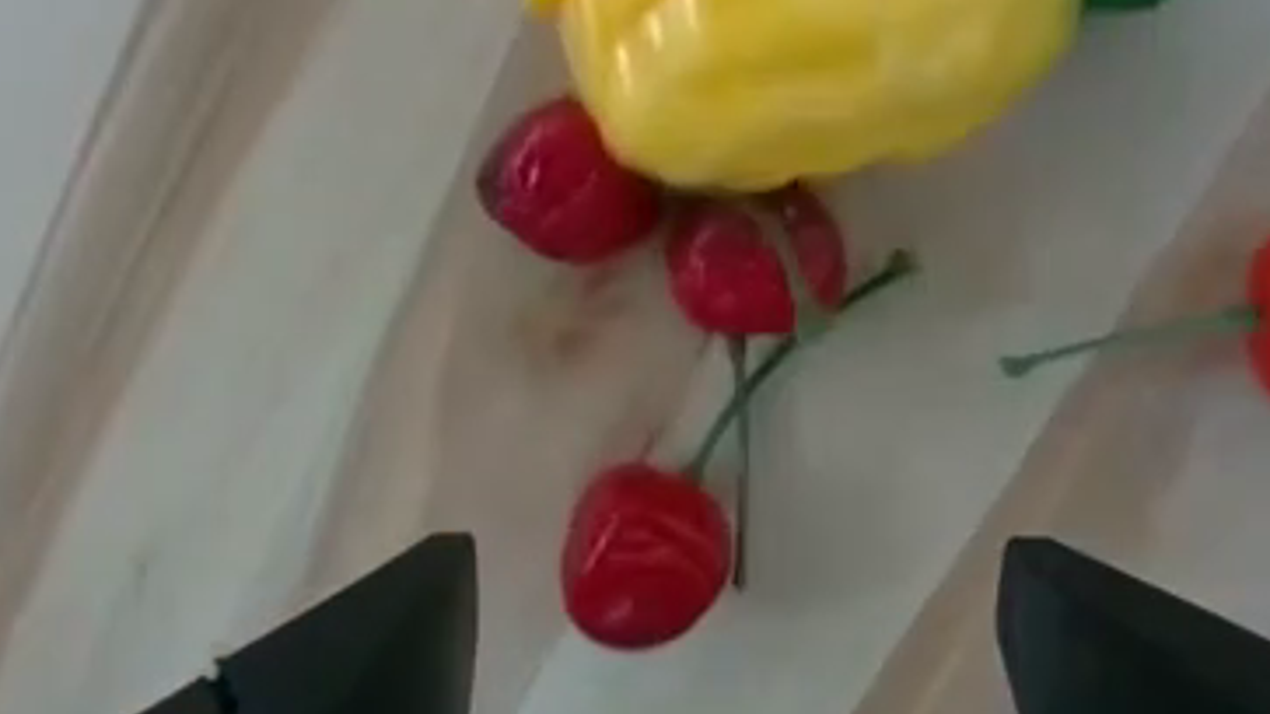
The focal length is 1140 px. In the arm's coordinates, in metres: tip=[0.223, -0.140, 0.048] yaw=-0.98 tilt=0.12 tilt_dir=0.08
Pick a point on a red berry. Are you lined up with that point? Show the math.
Red berry: pixel (572, 201)
Going straight down, the gripper lands at: (693, 440)
Offset right in the picture ≈ -0.015 m
Offset up in the picture ≈ 0.034 m
Picture right, in the arm's axes = (cos(yaw), sin(yaw)) = (cos(-0.98), sin(-0.98)) = (0.557, -0.830)
Picture up, in the arm's axes = (-sin(yaw), cos(yaw)) = (0.830, 0.557)
Move = offset right * picture right + offset up * picture up = -0.015 * (0.557, -0.830) + 0.034 * (0.830, 0.557) = (0.020, 0.031) m
Target = tip + move = (0.223, -0.140) + (0.020, 0.031) = (0.243, -0.109) m
Distance to move = sqrt(0.020^2 + 0.031^2) = 0.037 m
Lined up (within 0.02 m)? 0.037 >= 0.02, so no
